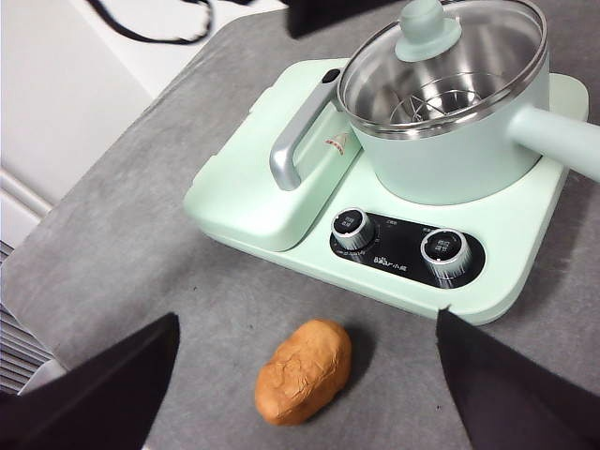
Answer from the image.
Q1. Say how far the tool tip is from the potato. No need to be exact.
A1. About 23cm.

Q2. How far does the lid at pixel (475,65) sit to either side of the jaws? No need to be exact.
A2. It's 13cm to the right.

Q3. How far forward, along the gripper's axis, is the lid at pixel (475,65) from the tips of the jaws? No need to be exact.
A3. That'd be 24cm.

